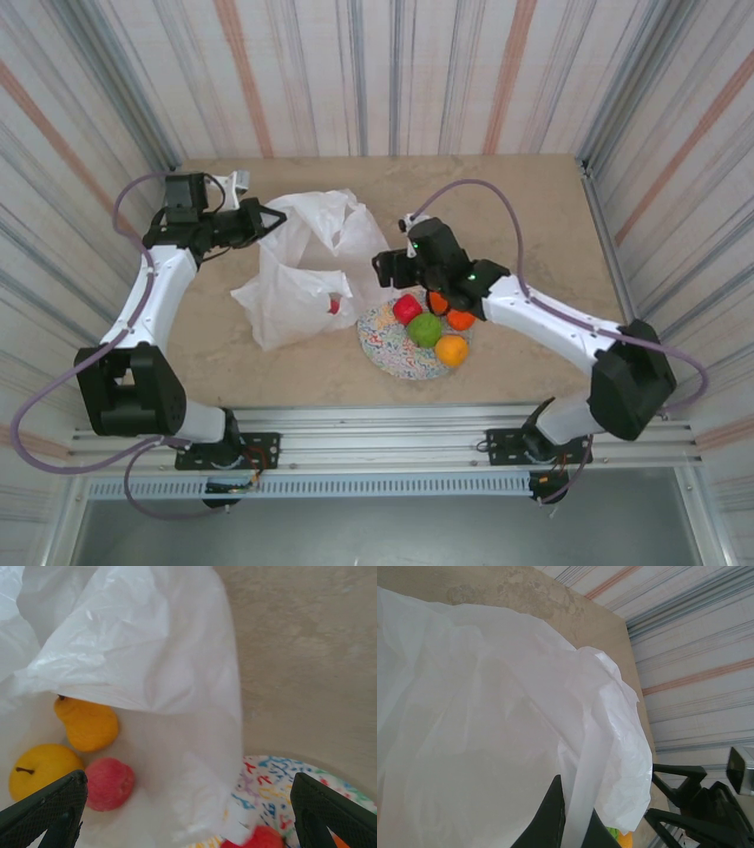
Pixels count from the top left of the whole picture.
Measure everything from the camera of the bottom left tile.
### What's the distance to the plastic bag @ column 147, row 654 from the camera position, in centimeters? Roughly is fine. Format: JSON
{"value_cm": 14}

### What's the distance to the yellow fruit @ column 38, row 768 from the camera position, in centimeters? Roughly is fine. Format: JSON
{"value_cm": 27}

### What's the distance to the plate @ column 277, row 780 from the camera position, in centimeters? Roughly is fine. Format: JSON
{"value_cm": 24}

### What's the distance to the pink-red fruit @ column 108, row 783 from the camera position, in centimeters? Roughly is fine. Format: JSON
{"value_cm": 25}

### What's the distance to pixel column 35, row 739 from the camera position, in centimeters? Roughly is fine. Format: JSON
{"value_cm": 37}

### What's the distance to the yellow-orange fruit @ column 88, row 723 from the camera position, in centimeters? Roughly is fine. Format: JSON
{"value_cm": 29}

